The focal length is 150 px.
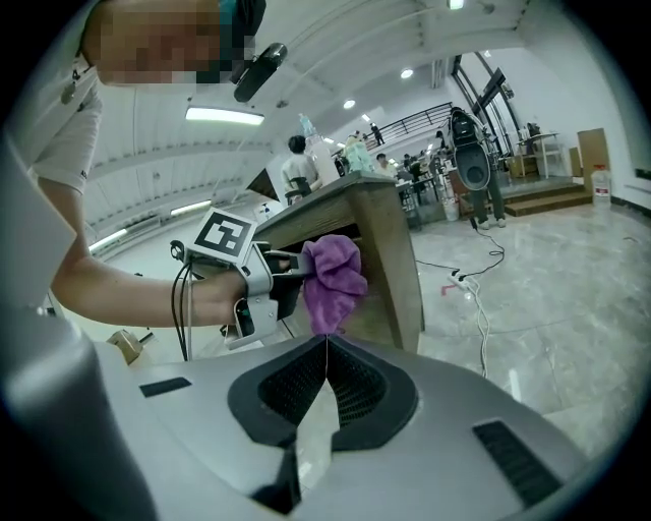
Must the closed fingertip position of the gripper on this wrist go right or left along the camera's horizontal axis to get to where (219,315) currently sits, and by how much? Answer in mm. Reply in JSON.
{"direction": "left", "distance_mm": 117}

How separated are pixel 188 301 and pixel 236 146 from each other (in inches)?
143.81

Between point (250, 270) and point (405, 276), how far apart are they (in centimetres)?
34.6

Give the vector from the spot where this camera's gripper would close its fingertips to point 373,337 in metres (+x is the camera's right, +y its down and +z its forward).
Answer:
(0.110, 0.117, 0.196)

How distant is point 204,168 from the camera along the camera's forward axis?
2.59 meters

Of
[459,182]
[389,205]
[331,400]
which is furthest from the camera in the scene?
[459,182]

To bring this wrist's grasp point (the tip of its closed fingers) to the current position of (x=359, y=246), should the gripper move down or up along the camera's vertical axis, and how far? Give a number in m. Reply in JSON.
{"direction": "up", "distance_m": 0.071}

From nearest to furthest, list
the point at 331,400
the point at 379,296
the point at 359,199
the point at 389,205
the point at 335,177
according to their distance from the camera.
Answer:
1. the point at 359,199
2. the point at 379,296
3. the point at 335,177
4. the point at 389,205
5. the point at 331,400

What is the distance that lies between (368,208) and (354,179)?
0.163 ft

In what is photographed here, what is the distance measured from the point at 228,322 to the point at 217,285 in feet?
0.15

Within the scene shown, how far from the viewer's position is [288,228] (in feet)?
0.94

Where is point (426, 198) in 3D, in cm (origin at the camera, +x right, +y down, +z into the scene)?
(193.4, -114.4, 255.1)

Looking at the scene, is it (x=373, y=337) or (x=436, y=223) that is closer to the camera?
(x=373, y=337)

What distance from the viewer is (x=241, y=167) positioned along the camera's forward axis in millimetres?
3426

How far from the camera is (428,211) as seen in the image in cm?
226.3

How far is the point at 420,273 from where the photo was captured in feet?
3.83

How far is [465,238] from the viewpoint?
1311 mm

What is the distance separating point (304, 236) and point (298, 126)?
3635 mm

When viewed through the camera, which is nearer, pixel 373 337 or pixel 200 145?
pixel 373 337

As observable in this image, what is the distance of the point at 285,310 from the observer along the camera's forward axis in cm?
22.0

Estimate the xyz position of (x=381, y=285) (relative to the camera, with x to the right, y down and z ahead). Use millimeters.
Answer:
(90, 44, 238)

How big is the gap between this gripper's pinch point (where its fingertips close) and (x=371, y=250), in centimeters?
15.1

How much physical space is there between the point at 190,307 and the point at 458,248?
1793 mm

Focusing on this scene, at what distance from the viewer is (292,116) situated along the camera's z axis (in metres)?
2.36

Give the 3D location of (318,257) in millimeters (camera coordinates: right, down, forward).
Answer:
(-11, -1, 230)

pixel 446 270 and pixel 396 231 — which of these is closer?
pixel 396 231

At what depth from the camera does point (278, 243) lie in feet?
1.05
